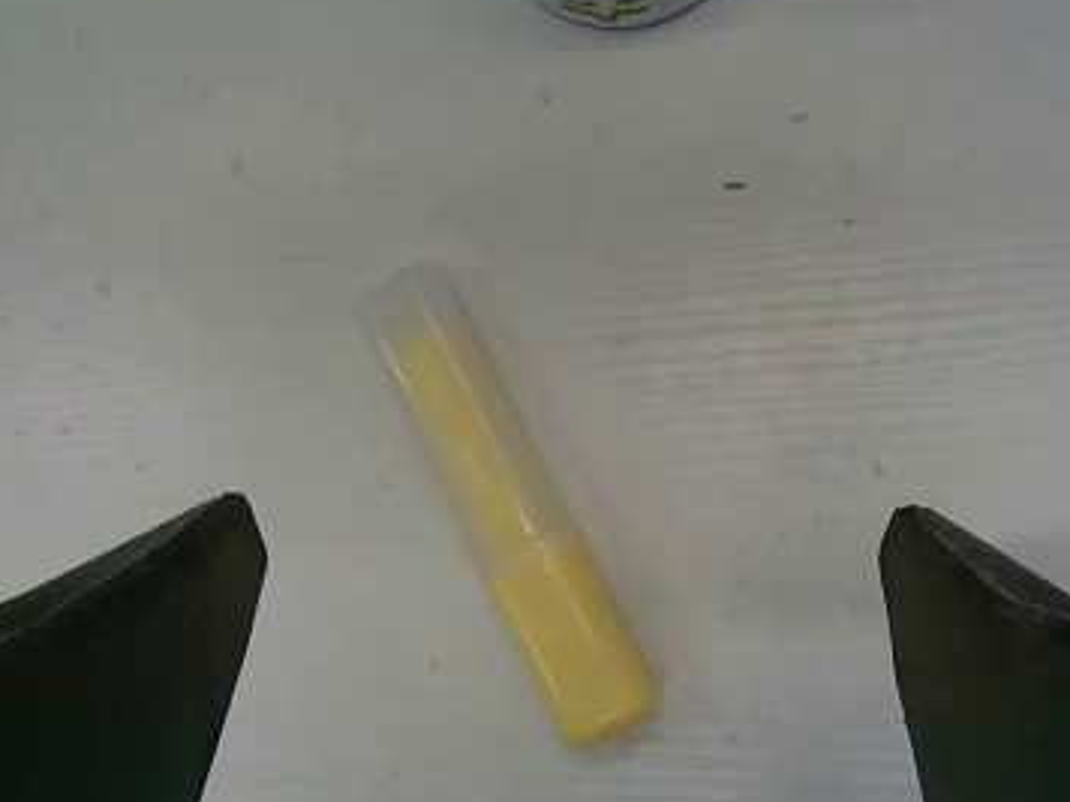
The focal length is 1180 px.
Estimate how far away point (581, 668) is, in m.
0.258
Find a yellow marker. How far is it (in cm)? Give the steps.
Position in the image: (506, 548)
Opposite edges: (394, 281), (622, 735)
Span in pixels = √((622 - 394)² + (735 - 281)²) = 508 px
True span ≈ 11.7 cm
Depth = focal length × true span / span in pixels = 1180 × 11.7 / 508 = 27.2 cm
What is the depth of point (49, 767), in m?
0.098
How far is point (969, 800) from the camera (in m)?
0.117
